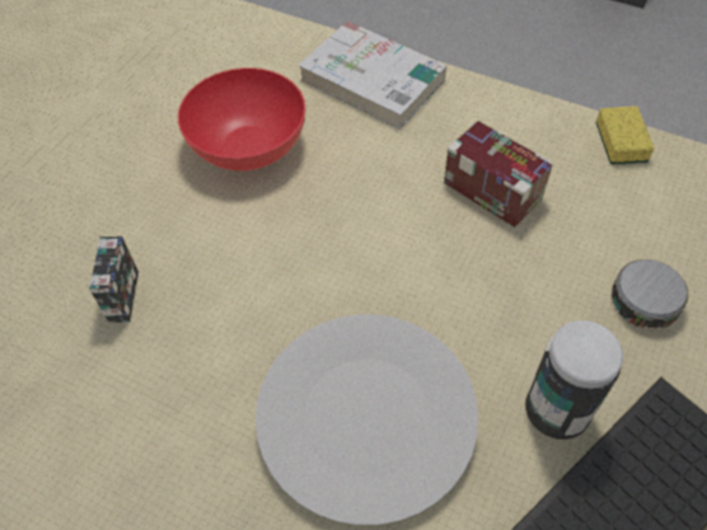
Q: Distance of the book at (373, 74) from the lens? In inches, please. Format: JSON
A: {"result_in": 43.7}
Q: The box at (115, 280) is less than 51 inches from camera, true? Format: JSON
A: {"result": true}
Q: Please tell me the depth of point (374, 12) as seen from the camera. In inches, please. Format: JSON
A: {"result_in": 103.6}
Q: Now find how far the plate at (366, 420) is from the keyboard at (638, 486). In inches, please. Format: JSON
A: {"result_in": 11.6}
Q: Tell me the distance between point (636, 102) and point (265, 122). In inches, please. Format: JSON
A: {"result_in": 65.4}
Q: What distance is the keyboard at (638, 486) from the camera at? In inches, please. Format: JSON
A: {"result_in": 30.2}
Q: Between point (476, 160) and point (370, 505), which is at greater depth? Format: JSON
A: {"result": "point (476, 160)"}
